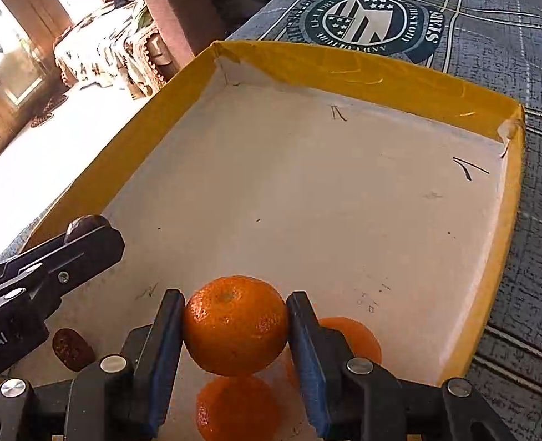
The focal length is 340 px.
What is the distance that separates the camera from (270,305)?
0.353 ft

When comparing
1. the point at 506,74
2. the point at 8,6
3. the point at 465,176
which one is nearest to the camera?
the point at 465,176

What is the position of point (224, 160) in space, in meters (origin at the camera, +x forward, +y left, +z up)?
(0.221, 0.030, 0.040)

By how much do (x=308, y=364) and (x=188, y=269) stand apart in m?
0.12

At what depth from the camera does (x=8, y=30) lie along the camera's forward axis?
5.927 feet

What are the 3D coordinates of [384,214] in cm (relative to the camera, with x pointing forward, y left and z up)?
(17.5, -6.0, 0.3)

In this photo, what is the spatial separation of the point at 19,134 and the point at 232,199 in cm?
292.7

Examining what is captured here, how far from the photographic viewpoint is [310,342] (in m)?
0.09

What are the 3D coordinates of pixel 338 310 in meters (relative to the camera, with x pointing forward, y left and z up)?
(0.155, -0.032, -0.042)

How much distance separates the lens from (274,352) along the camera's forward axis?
0.10 m

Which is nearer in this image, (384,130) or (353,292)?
(353,292)

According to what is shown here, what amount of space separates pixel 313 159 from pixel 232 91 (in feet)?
0.32

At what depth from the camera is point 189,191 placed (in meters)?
0.21

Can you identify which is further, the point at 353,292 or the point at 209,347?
the point at 353,292

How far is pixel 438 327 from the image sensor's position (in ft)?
0.45

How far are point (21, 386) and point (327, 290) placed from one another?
0.14m

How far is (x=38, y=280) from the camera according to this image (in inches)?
4.02

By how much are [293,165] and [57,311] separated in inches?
7.17

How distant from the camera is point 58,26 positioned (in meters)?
2.16

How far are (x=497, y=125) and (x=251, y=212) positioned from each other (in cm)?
15.6

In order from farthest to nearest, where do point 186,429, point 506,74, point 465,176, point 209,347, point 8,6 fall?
point 8,6 > point 506,74 > point 465,176 > point 186,429 > point 209,347

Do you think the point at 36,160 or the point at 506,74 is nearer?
the point at 506,74

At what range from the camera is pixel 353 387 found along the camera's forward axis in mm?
74
